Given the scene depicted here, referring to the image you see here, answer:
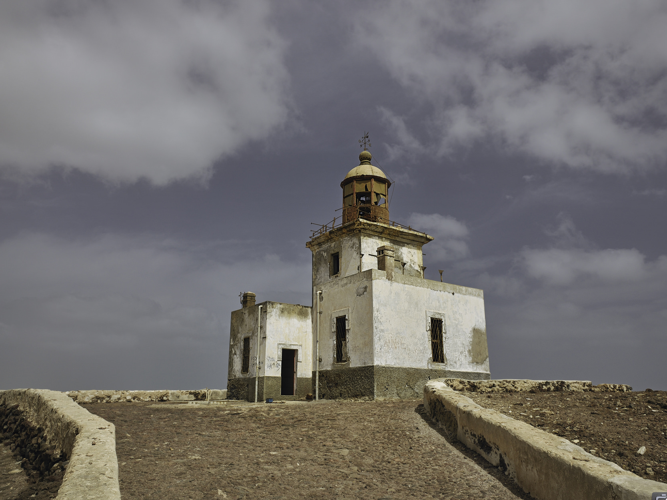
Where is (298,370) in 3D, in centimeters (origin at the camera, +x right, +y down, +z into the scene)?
(-130, 455, 1914)

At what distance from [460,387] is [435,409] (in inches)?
114

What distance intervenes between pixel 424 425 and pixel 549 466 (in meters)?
3.99

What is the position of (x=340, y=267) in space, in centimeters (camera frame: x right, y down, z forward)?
(30, 74, 2158)

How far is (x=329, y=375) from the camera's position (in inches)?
707

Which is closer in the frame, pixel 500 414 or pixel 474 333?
pixel 500 414

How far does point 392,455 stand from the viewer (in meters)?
6.67

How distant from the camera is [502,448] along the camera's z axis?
5.77 metres

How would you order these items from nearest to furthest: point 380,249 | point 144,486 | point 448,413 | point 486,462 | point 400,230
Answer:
1. point 144,486
2. point 486,462
3. point 448,413
4. point 380,249
5. point 400,230

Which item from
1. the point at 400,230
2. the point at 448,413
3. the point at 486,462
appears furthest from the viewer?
the point at 400,230

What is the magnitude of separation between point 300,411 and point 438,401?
11.6 ft

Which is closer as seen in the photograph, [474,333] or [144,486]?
[144,486]

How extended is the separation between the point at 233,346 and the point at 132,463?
15.2m

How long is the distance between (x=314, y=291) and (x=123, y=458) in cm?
1373

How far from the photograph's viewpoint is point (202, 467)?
577 cm

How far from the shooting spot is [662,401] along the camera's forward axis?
24.7 feet

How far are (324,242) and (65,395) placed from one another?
14022 millimetres

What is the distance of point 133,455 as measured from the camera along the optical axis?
20.4ft

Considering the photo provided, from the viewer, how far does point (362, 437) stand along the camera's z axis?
7.76 metres

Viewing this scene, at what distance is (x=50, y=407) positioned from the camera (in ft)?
26.4

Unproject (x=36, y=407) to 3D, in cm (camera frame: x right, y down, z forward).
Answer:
(-551, 294, 944)

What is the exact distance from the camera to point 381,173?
23232 mm

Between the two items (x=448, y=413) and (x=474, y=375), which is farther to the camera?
(x=474, y=375)
